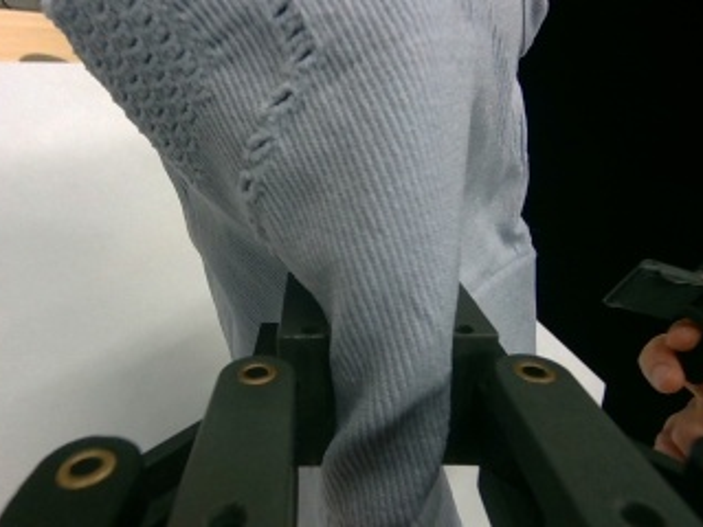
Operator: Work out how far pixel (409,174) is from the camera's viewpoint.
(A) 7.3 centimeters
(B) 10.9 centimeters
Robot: A
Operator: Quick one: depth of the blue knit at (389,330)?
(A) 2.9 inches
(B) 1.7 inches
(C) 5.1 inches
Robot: A
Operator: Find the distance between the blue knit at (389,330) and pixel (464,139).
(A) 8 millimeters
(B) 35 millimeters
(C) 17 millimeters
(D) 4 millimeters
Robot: B
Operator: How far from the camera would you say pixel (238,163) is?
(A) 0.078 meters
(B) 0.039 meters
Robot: A
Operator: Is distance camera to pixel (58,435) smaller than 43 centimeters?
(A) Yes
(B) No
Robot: A
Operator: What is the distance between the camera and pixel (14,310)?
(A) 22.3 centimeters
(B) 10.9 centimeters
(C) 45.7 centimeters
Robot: A
